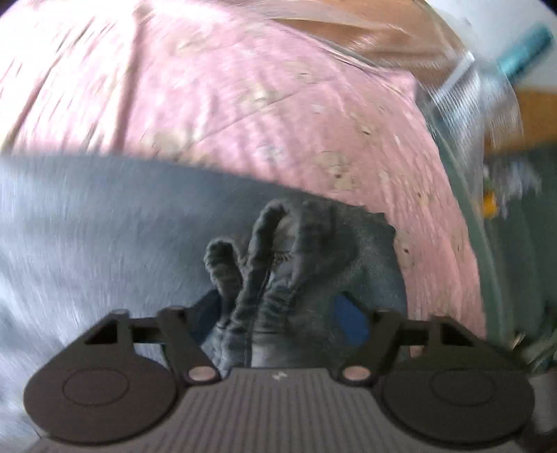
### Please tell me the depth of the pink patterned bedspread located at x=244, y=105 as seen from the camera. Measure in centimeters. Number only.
26.1

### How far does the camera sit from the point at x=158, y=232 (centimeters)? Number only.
17.0

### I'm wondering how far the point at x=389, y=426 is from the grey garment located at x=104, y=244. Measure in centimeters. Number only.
18.2

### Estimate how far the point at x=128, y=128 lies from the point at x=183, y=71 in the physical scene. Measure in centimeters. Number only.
10.5

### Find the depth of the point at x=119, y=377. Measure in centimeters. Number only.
5.1

